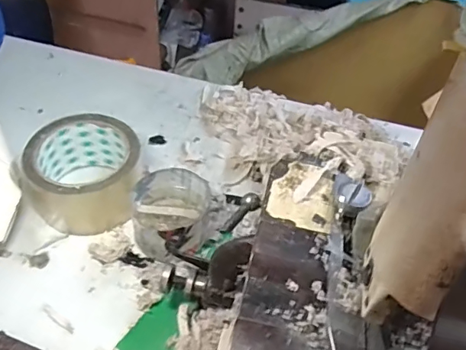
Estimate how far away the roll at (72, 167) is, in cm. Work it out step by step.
Edge pixels: (81, 113), (81, 235)
True size ≈ 11.3 cm
Apparent size = 235 - 113 = 122 px
Focal length ≈ 480 px
Depth = focal length · true size / apparent size = 480 · 11.3 / 122 = 44.5 cm
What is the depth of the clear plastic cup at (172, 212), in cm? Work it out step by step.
Edge pixels: (163, 168), (163, 259)
True size ≈ 8.2 cm
Apparent size = 259 - 168 = 91 px
Depth = focal length · true size / apparent size = 480 · 8.2 / 91 = 43.3 cm
